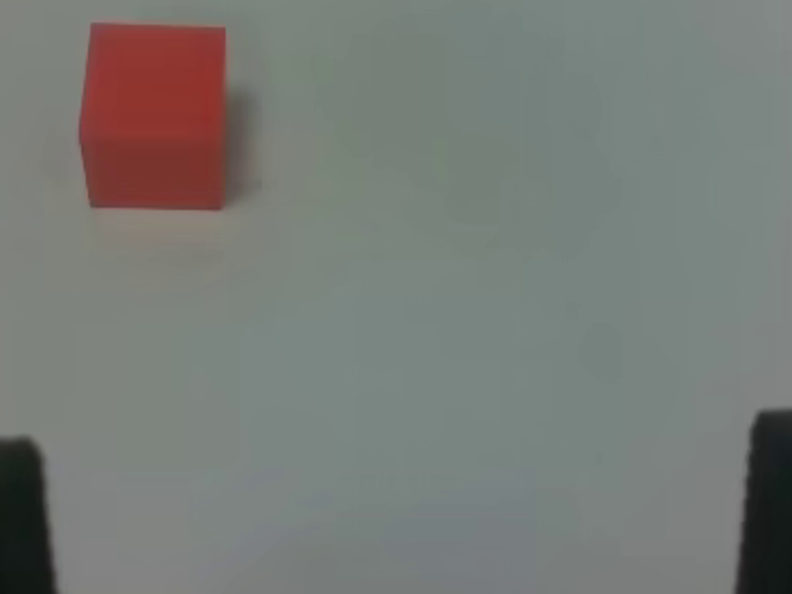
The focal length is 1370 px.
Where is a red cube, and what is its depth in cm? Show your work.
Pixel: (156, 114)
Endpoints: (153, 25), (153, 208)
Size in the image = 208 - 25 = 183 px
Actual size ≈ 5.4 cm
Distance from the camera = focal length × actual size / size in the image = 1370 × 5.4 / 183 = 40.4 cm
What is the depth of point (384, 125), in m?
0.439
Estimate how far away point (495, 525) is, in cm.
36.0
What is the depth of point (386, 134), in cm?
43.6
